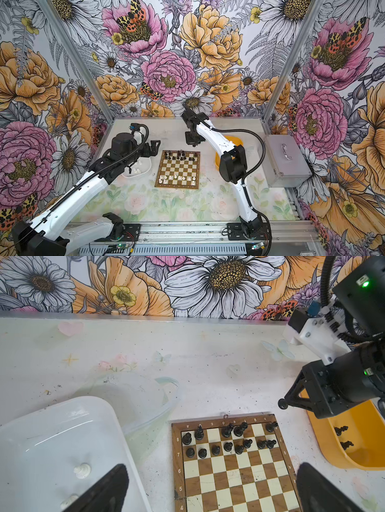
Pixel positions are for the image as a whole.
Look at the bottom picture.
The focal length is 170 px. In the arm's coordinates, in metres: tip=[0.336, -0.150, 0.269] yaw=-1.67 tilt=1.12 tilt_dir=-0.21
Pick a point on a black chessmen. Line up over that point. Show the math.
Black chessmen: pixel (228, 446)
Going straight down, the gripper lands at: (178, 501)
Gap right in the picture ≈ 0.084 m
Gap up in the picture ≈ 0.083 m
Picture right, in the arm's axes = (cos(yaw), sin(yaw)) = (cos(-1.67), sin(-1.67)) = (-0.099, -0.995)
Picture up, in the arm's axes = (-sin(yaw), cos(yaw)) = (0.995, -0.099)
Move = gap right * picture right + gap up * picture up = 0.084 * (-0.099, -0.995) + 0.083 * (0.995, -0.099) = (0.074, -0.092) m
Goal = tip + move = (0.336, -0.150) + (0.074, -0.092) = (0.410, -0.242) m
Distance to move = sqrt(0.074^2 + (-0.092)^2) = 0.118 m
Lined up to begin with (within 0.02 m)? 0.118 >= 0.02, so no
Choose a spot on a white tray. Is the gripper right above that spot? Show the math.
White tray: pixel (40, 430)
Going straight down, the gripper lands at: (178, 501)
Gap right in the picture ≈ -0.231 m
Gap up in the picture ≈ 0.086 m
Picture right, in the arm's axes = (cos(yaw), sin(yaw)) = (cos(-1.67), sin(-1.67)) = (-0.099, -0.995)
Picture up, in the arm's axes = (-sin(yaw), cos(yaw)) = (0.995, -0.099)
Move = gap right * picture right + gap up * picture up = -0.231 * (-0.099, -0.995) + 0.086 * (0.995, -0.099) = (0.108, 0.221) m
Goal = tip + move = (0.336, -0.150) + (0.108, 0.221) = (0.444, 0.071) m
Distance to move = sqrt(0.108^2 + 0.221^2) = 0.246 m
Lined up (within 0.02 m)? 0.246 >= 0.02, so no
